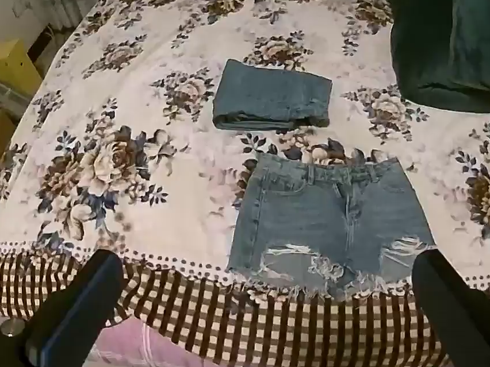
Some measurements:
[request] If the camera turned toward the floral cover at <160, 80> and badly overshot, from which edge of the view would the floral cover at <160, 80> leave, right or left?
[reply] right
[request] In photo terms, if a rope tied to the floral cover at <160, 80> is pulled rightwards, does the floral cover at <160, 80> move toward the centre or away from the centre?
[reply] toward the centre
